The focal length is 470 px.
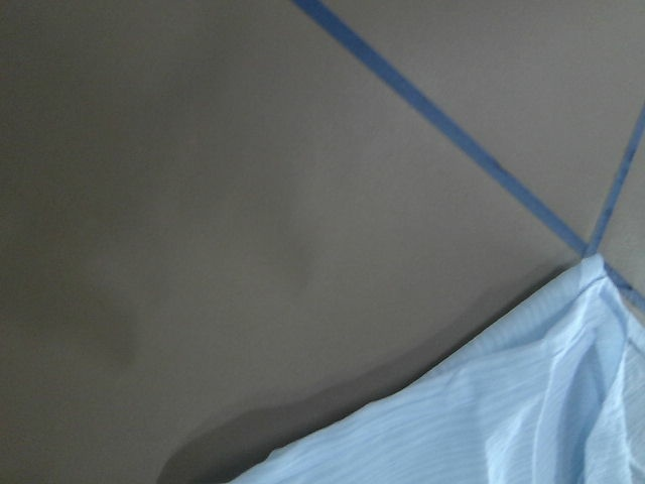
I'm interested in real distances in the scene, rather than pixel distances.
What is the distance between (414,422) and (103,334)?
0.156 m

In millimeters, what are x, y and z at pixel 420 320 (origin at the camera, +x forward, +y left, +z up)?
(241, -50, -39)

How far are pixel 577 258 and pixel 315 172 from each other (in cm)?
18.2

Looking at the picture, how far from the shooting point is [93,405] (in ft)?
0.582

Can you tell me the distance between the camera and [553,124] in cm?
27.6

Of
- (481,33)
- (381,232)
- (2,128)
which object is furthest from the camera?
(481,33)

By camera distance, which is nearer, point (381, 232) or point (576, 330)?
point (381, 232)

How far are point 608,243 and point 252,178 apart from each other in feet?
0.780

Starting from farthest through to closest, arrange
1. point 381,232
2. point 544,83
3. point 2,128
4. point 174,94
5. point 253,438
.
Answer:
point 544,83 → point 381,232 → point 253,438 → point 174,94 → point 2,128

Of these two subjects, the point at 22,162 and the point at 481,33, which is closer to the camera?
the point at 22,162

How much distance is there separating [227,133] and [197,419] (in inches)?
4.70

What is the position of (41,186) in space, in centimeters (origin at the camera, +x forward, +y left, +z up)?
(16.7, 10.0, 2.1)

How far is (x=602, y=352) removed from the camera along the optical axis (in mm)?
299

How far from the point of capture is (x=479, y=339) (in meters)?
0.258

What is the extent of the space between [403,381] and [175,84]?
0.174m

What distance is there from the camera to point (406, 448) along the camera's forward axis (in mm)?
238

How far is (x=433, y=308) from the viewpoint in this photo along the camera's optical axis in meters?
0.244

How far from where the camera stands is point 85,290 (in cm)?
17.5

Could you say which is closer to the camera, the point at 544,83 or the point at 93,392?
the point at 93,392

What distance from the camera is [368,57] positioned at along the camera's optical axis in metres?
0.220

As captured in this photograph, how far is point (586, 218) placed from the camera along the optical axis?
0.291 meters

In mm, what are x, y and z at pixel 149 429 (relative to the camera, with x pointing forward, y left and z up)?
(186, 69, -73)

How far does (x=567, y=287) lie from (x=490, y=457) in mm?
110
